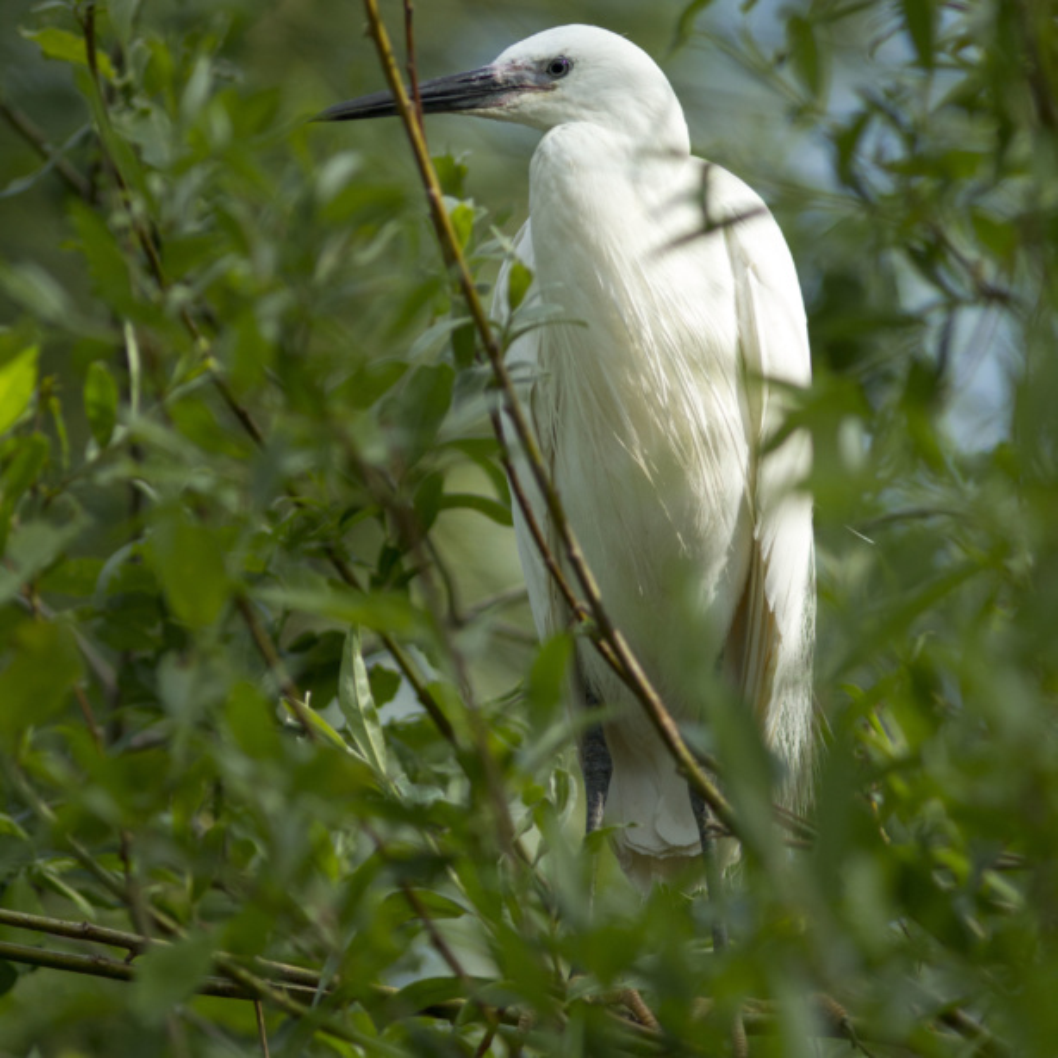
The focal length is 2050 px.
(1) Let me check the distance from point (42,219) to the white egret at pixel (659,419). I need it in m. Answer in a sentence.
Solution: I get 0.388 m.
(2) Let me check the distance from point (619,240) to point (772,338). I need it in m. Answer in a sentence.
Solution: I get 0.084 m.
(3) Depth order question: does point (619,240) come after point (42,219) going away from the camera? Return a boolean.
Solution: False
(4) Estimate the camera's range to the white egret. I need it in m. Tell me briefly.
Solution: 0.862 m or so.
(5) From the camera, how far is point (772,338)? I need it in m. Tell me briefly.
Solution: About 0.872 m from the camera.
(6) At what distance from the camera does point (1057,603) appear? I need it in m. Tell me briefly.
Solution: Depth: 0.468 m.
